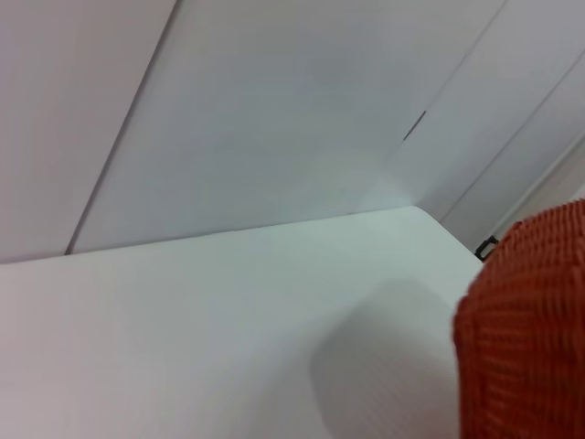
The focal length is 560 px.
| the spot at (449, 352) minus the spot at (154, 76) depth | 23.6 centimetres |
| distance camera to the spot at (383, 165) | 66.3 centimetres |
| farther from lens, the spot at (297, 341) or the spot at (52, 163) | The spot at (297, 341) |
| the spot at (52, 163)–the spot at (199, 79) distance | 10.5 centimetres |
| the spot at (199, 79) distance to camera | 36.3 centimetres |
